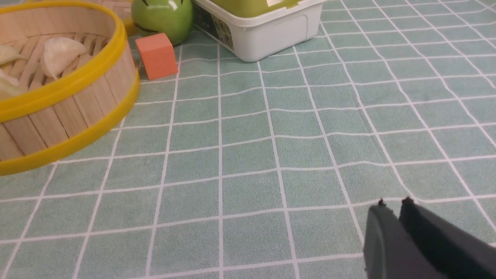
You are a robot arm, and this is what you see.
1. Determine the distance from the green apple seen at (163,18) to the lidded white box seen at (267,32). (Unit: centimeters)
12.2 centimetres
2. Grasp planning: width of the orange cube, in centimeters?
3.6 centimetres
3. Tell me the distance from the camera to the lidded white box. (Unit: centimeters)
39.0 centimetres
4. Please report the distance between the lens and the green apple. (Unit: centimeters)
40.3 centimetres
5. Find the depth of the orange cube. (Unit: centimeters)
38.1 centimetres
